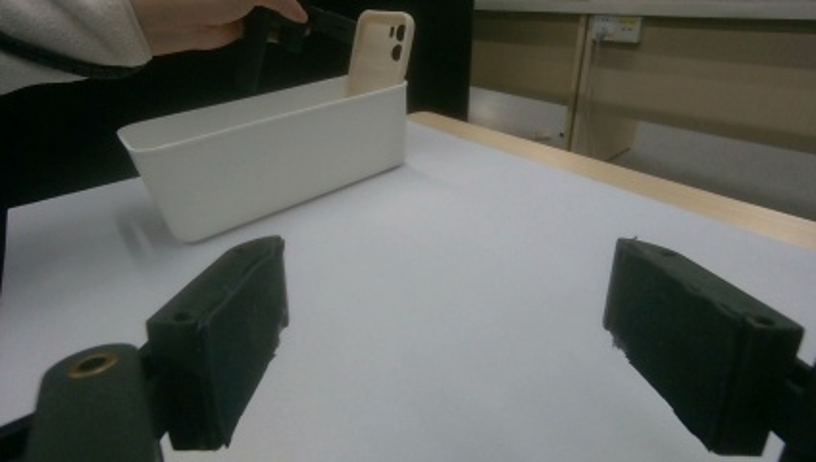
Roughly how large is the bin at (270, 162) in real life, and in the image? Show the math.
Real size: about 26.0 cm
Edge pixels: (147, 186), (404, 127)
Size in the image = sqrt((404 - 147)^2 + (186 - 127)^2) = 264 px
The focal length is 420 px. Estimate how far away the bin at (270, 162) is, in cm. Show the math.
Distance from the camera = focal length * real size / size in the image = 420 * 26.0 / 264 = 41.4 cm
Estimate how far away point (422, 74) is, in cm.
133.0
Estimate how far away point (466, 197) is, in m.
0.430
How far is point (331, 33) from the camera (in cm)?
44.9
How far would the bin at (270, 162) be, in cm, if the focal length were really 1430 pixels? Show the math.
Distance from the camera = focal length * real size / size in the image = 1430 * 26.0 / 264 = 140.8 cm
